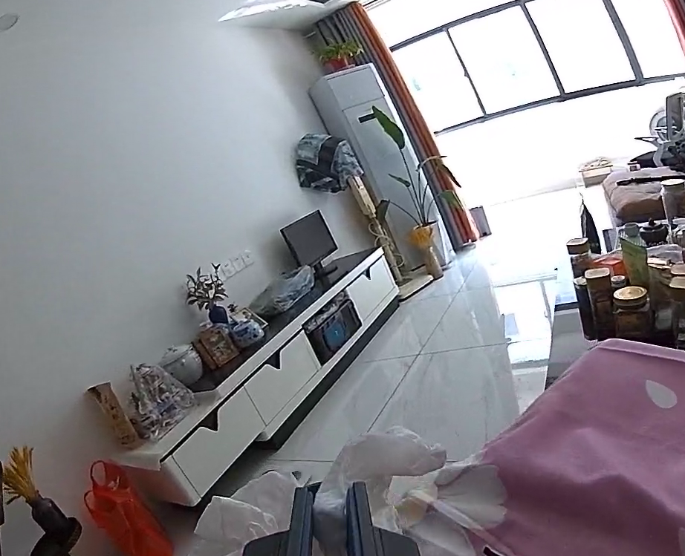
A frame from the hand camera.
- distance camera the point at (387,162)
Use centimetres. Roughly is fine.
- Depth: 298 cm.
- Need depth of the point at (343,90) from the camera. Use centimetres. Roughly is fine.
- Around 293 cm.
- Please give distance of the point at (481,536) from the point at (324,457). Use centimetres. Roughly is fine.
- About 140 cm, straight-line.
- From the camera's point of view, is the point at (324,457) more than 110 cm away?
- Yep.
